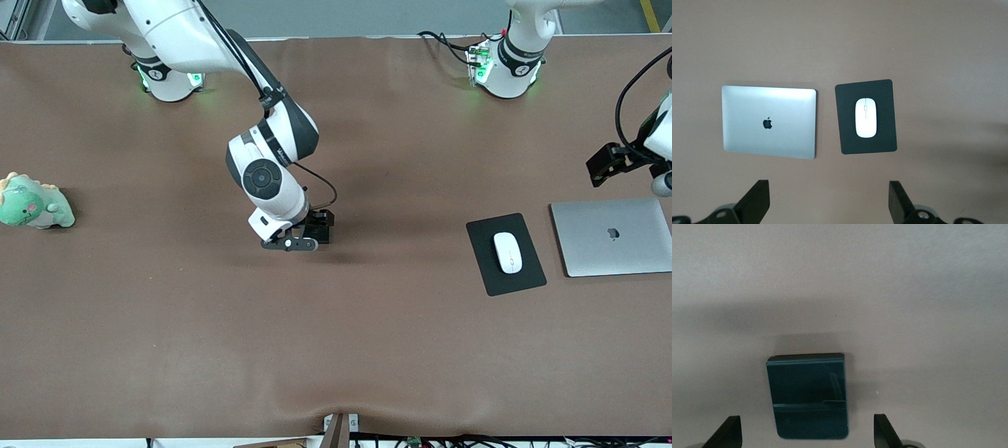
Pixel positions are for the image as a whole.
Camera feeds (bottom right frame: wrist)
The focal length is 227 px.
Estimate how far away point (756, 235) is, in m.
0.193
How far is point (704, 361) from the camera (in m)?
0.230
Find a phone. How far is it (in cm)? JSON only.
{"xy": [808, 396], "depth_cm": 20.5}
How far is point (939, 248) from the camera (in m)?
0.180
